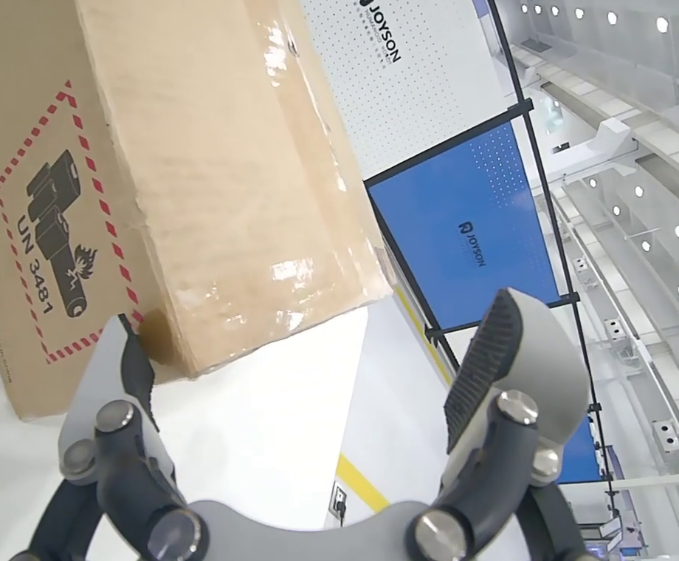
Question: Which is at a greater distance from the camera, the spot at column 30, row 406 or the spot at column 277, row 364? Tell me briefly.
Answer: the spot at column 277, row 364

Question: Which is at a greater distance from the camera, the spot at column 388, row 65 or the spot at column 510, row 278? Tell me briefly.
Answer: the spot at column 510, row 278

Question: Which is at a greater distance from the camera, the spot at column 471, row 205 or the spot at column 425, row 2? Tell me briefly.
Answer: the spot at column 471, row 205

